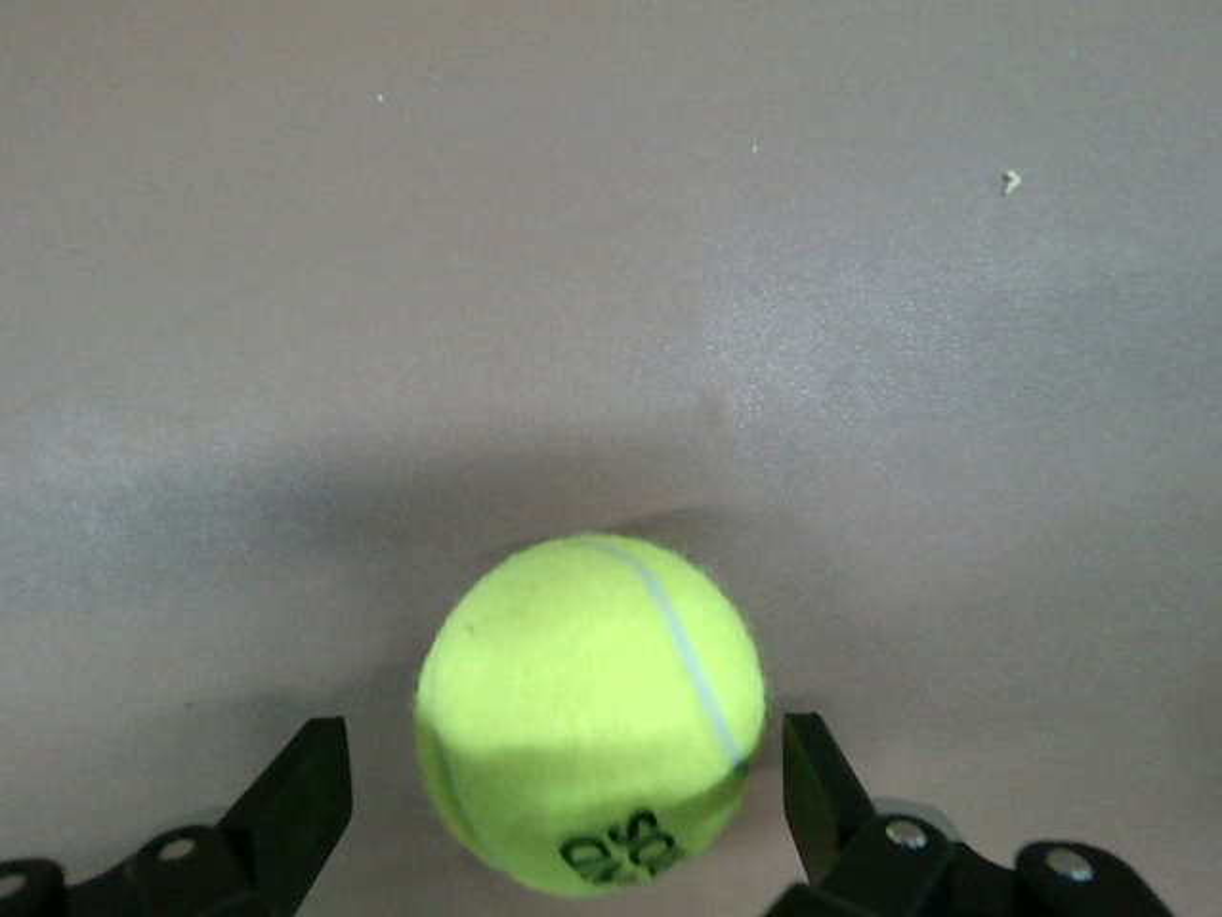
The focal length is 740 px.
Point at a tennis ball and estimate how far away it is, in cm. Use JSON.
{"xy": [592, 692], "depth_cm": 13.2}
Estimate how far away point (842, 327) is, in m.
0.177
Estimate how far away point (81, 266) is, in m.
0.181
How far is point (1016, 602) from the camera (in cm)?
17.9
